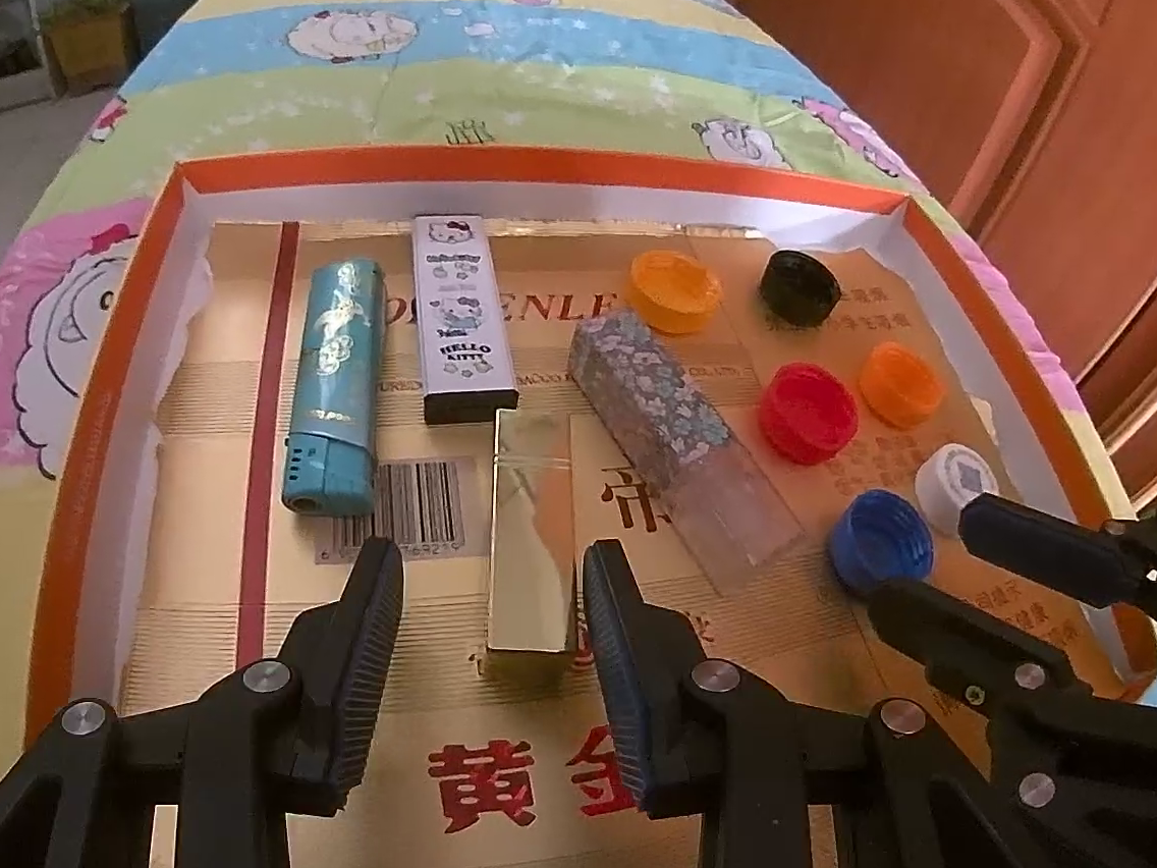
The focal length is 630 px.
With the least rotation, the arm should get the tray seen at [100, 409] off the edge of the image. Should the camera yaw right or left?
Right.
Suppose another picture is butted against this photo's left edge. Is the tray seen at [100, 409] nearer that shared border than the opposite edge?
Yes.
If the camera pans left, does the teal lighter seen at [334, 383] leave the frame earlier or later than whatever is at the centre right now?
Later.
